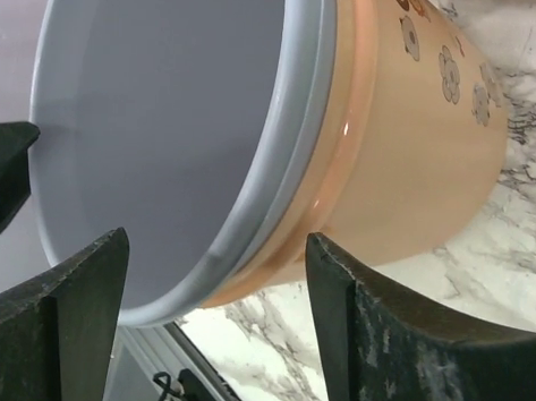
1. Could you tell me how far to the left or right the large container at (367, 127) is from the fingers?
right by 59 mm
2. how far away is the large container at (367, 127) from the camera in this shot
173 mm
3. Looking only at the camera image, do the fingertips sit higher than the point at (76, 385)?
yes
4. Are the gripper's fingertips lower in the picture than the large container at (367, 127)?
yes
